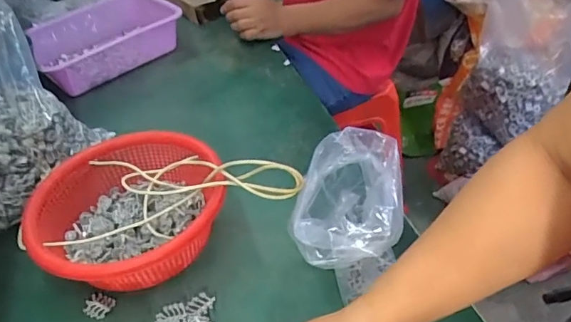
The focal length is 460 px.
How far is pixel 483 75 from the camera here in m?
1.287

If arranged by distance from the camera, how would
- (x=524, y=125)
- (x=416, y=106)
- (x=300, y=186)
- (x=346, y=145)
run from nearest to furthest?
(x=300, y=186) → (x=346, y=145) → (x=524, y=125) → (x=416, y=106)

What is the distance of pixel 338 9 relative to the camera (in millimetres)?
911

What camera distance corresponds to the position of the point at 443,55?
1.574 meters

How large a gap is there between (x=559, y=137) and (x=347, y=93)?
0.802 metres

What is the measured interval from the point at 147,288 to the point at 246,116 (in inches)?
13.21

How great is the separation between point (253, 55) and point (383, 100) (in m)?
0.446

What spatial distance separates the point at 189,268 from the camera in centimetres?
53.7

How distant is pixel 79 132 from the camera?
68.3 centimetres

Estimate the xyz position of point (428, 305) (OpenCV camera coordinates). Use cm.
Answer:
(10.9, 11.0, 35.1)

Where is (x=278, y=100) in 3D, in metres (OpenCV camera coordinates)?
(-0.012, -0.103, 0.793)

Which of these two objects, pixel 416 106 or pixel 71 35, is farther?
pixel 416 106

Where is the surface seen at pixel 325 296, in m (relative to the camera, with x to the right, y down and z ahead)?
(0.043, 0.148, 0.501)

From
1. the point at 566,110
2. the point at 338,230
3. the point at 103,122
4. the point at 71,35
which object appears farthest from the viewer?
the point at 71,35

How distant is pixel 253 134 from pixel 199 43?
0.292 metres

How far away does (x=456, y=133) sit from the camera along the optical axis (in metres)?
1.378

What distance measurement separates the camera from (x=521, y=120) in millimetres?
1245

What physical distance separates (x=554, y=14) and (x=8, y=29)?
1.176 metres

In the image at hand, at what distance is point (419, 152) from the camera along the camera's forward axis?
157.3 cm

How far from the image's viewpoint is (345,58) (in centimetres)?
104.4

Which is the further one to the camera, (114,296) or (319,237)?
(114,296)

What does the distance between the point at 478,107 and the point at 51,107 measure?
3.663ft

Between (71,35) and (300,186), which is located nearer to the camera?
(300,186)
